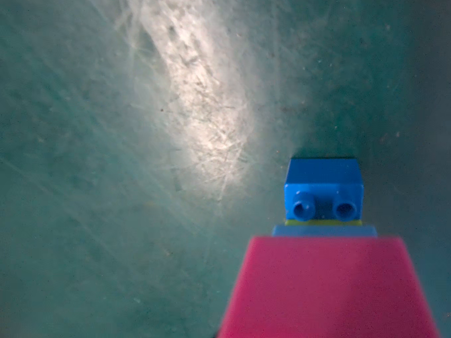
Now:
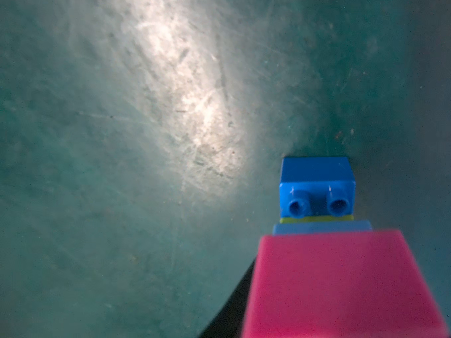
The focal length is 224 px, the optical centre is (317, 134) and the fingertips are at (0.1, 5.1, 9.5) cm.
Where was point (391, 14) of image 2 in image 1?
[445, 18]
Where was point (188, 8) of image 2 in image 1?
[250, 5]
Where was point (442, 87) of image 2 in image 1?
out of view
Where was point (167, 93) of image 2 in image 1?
[219, 89]
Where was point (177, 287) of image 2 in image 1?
[207, 285]
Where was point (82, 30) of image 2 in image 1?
[144, 22]
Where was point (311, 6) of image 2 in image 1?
[370, 7]
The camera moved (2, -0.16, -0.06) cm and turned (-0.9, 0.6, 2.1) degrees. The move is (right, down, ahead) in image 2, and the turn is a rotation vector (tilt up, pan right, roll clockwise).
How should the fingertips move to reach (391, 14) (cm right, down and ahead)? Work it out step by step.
Match in image 1: (445, 18)
Lens distortion: small
Without the rotation = (445, 18) rotated by (0.9, -0.6, -2.1) degrees = (439, 10)
Parallax in x = 439 - 391 = 48 px
Pixels from centre = 439 - 317 = 122 px
Depth = (focal length * move right - pixels from centre * move ahead) / parallax = (224 * 2 - 122 * (-0.06)) / 48 = (448 - (-7.32)) / 48 = 455.32 / 48 = 9.5 cm
Right of the camera ~ 3.1 cm
Down from the camera ~ -4.7 cm
Offset = (right, down, depth) - fingertips = (3.1, -4.7, 9.5) - (0.1, 5.1, 9.5) = (3.0, -9.8, 0.0) cm
Between the fingers? no
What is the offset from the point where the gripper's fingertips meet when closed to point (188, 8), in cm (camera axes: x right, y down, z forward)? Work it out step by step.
Match in image 1: (250, 5)
Lens distortion: small
Without the rotation = (250, 5) rotated by (0.9, -0.6, -2.1) degrees = (242, 2)
Parallax in x = 242 - 188 = 54 px
Pixels from centre = 242 - 317 = -75 px
Depth = (focal length * move right - pixels from centre * move ahead) / parallax = (224 * 2 - (-75) * (-0.06)) / 54 = (448 - 4.5) / 54 = 443.5 / 54 = 8.2 cm
Right of the camera ~ -4.7 cm
Down from the camera ~ -4.3 cm
Offset = (right, down, depth) - fingertips = (-4.7, -4.3, 8.2) - (0.1, 5.1, 9.5) = (-4.8, -9.4, -1.3) cm
Between the fingers? no
